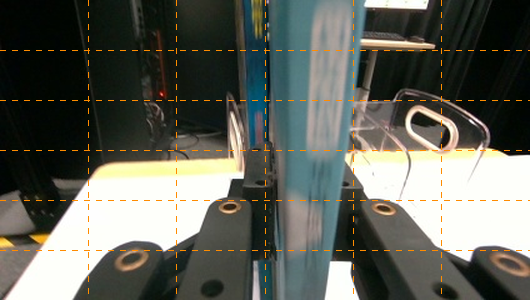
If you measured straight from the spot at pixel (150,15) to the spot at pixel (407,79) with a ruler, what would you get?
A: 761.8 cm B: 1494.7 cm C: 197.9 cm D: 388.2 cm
C
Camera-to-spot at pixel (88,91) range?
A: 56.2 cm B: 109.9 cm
B
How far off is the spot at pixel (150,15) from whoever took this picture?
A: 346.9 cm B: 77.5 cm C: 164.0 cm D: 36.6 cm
C
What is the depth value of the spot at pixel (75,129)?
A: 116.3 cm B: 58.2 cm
A
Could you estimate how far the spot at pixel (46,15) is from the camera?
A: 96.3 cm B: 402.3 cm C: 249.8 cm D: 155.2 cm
A
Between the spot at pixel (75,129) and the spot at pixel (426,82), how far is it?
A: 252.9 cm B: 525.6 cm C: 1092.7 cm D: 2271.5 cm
A
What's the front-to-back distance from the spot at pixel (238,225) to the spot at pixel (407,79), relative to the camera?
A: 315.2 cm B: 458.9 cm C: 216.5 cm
C
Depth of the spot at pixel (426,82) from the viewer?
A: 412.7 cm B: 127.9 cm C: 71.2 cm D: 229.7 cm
D
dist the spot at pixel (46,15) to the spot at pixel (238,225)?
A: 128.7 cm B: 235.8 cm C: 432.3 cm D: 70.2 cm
A
